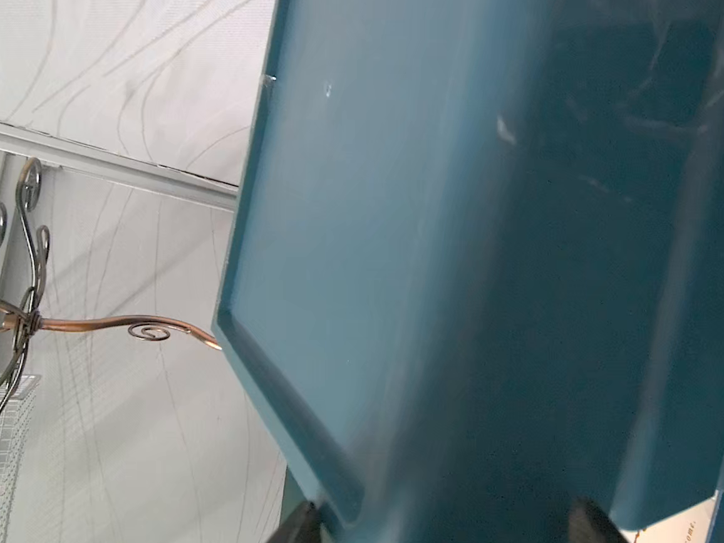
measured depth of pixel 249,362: 0.16m
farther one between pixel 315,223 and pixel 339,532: pixel 315,223
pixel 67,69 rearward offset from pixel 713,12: 0.35m
